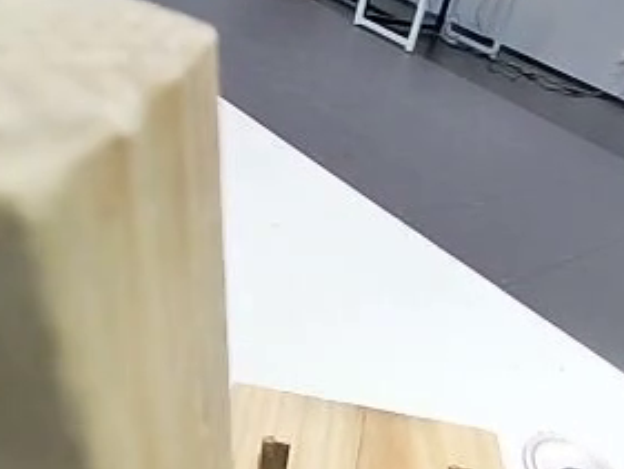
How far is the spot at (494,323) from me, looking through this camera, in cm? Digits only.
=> 47.0
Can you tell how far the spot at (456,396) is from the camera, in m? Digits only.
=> 0.386
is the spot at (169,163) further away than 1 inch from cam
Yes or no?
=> yes
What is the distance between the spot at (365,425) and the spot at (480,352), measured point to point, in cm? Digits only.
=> 16.6
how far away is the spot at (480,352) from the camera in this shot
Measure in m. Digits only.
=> 0.434
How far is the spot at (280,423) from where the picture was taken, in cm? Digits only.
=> 28.4
